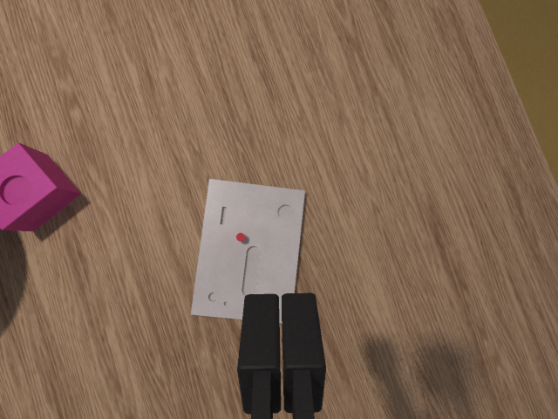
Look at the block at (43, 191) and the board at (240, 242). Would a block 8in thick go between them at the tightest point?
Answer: no
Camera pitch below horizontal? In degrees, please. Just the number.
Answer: 83
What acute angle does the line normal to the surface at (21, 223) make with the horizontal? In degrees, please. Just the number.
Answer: 0
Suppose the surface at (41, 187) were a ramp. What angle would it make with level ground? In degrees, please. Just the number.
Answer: 0
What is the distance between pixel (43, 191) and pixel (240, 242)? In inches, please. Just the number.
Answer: 7
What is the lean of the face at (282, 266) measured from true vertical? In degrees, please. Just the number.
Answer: 90
